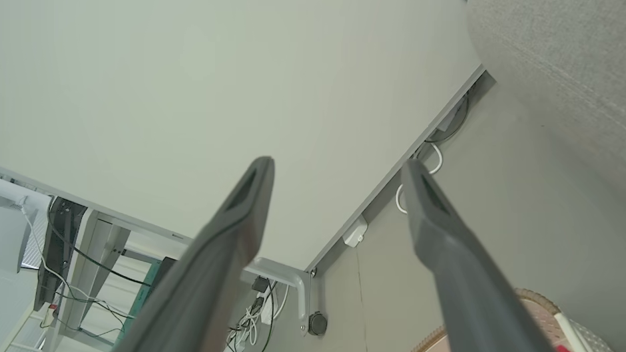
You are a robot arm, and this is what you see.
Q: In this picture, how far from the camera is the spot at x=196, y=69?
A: 710 millimetres
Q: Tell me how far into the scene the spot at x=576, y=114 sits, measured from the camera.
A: 208 millimetres
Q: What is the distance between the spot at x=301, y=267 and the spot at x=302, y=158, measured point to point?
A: 443 millimetres
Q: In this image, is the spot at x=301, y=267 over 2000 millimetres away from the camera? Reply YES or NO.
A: NO
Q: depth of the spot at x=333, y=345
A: 938 millimetres
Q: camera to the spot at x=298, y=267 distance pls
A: 1119 millimetres
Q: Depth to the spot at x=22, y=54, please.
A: 690 millimetres
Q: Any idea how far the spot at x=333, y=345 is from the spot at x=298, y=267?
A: 271 millimetres
